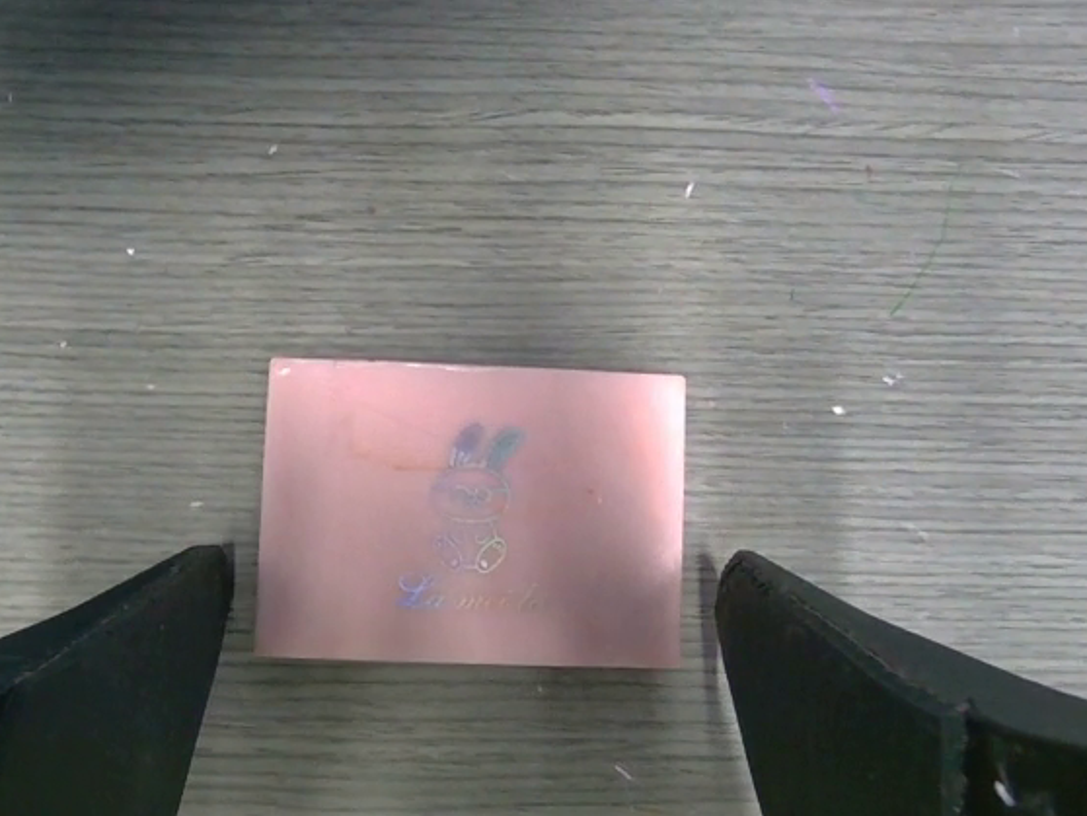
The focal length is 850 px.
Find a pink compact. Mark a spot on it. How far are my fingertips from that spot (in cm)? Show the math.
Where the fingertips would meet: pixel (465, 570), depth ≈ 14.9 cm
Pink compact: pixel (472, 524), depth ≈ 15.1 cm
Ahead = object depth - fingertip depth = 15.1 - 14.9 = 0.2 cm
Right of the fingertips ≈ 0.1 cm
Down from the fingertips ≈ -0.8 cm
Distance = √(ahead² + right² + down²) = √(0.2² + 0.1² + (-0.8)²) = 0.8 cm
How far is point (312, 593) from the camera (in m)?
0.151
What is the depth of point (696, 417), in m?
0.159
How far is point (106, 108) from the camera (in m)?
0.158
